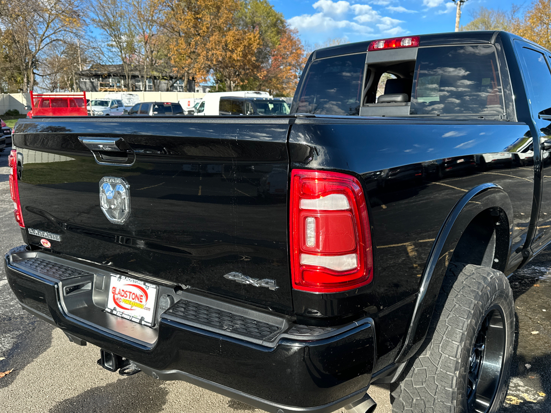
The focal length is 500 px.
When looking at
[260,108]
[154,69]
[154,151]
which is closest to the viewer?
[154,151]

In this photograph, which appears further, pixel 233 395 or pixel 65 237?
pixel 65 237

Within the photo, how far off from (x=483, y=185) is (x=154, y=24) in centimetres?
4976

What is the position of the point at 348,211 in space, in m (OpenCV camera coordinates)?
(0.25, 0.02, 1.70)

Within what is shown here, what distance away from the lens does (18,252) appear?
2.93m

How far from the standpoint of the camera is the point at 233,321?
1.90 meters

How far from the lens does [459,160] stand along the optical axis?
2.29 meters

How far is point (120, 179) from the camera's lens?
2.25 meters

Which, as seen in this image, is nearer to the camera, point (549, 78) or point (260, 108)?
point (549, 78)

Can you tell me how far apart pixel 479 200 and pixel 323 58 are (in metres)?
2.18

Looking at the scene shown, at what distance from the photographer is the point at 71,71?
6019 cm

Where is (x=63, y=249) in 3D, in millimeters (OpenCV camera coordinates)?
(-1102, 224, 2708)

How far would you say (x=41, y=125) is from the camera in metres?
2.68

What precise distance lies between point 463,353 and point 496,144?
1187mm

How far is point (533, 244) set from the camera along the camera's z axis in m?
3.38

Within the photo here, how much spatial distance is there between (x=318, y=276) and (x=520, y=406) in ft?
6.12

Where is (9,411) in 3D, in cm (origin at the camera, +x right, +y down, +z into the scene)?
(-149, 115, 291)

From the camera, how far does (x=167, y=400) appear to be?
2964 millimetres

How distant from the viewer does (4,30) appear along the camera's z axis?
47.2 metres

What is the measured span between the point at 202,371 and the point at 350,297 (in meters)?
0.65

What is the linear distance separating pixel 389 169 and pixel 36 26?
48.8 metres

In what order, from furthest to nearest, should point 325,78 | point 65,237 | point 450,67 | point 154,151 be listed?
point 325,78, point 450,67, point 65,237, point 154,151
